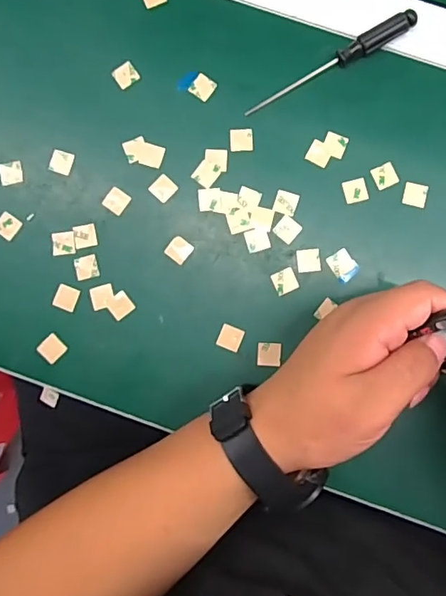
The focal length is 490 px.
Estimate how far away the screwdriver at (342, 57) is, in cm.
33.8
